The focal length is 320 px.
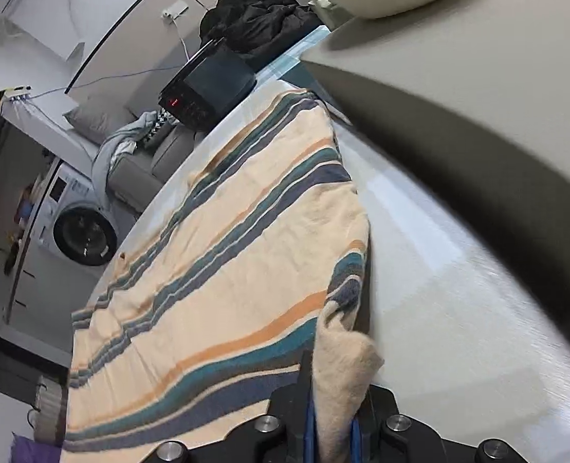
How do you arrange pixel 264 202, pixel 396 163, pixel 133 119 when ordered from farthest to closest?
pixel 133 119 > pixel 264 202 > pixel 396 163

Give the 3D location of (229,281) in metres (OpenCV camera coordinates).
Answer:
(-0.041, 0.036, 0.225)

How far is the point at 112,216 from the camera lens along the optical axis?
6.500ft

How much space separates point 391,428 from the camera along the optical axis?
0.07 meters

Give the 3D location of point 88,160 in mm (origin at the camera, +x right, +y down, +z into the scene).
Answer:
(-1348, -535, 1801)

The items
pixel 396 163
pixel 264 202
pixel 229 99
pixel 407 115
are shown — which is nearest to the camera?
pixel 407 115

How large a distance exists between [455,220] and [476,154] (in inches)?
1.70

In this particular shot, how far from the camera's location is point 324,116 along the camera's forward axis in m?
0.27

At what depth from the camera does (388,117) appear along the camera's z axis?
0.17 metres

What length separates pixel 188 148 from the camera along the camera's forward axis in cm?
164.4

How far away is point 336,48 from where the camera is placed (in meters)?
0.21

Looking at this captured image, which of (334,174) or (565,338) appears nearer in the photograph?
(565,338)

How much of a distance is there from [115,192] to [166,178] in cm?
33.4

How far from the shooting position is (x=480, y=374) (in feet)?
0.29

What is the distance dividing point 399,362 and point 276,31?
1.34m

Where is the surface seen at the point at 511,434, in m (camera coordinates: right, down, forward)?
(0.077, 0.068, 0.069)

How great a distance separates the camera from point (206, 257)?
27.3 centimetres

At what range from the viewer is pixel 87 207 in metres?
1.84

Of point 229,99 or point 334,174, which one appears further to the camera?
point 229,99

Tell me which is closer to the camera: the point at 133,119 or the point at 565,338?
the point at 565,338

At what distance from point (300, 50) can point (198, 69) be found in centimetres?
33.9

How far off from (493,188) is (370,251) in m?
0.07

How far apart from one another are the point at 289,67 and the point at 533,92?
0.93 meters
